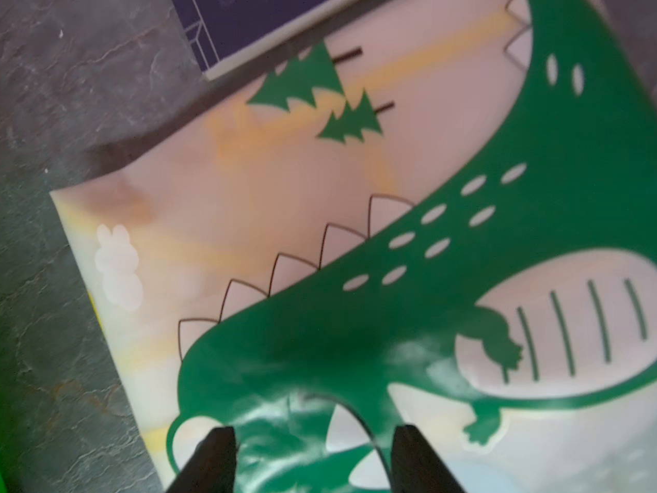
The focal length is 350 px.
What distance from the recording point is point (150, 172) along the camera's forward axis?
5.16 inches

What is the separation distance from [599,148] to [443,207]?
54 millimetres

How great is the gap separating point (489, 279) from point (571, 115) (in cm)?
5.9

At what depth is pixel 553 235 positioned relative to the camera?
11.8 centimetres

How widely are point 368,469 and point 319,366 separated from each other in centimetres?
3.8

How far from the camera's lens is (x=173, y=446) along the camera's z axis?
0.12 metres

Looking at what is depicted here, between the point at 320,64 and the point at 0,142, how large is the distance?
0.16 m

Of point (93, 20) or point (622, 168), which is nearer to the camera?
point (622, 168)

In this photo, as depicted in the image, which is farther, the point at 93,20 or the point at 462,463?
the point at 93,20

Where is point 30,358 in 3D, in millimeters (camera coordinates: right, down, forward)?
(-148, 52, 163)

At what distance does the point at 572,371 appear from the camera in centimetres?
11.5

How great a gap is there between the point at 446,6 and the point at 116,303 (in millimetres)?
156

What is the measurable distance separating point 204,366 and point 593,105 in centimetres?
15.8

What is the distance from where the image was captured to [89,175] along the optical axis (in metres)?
0.16

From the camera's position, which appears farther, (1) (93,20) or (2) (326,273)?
(1) (93,20)

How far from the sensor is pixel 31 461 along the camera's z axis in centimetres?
16.4

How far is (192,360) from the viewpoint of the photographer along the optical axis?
122 mm

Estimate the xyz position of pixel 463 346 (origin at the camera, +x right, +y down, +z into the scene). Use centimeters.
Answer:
(4.4, 3.1, 11.7)

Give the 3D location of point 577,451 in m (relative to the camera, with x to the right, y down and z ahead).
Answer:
(0.080, 0.062, 0.117)

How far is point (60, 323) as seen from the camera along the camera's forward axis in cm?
16.2

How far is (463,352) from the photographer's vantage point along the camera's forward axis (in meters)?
0.12
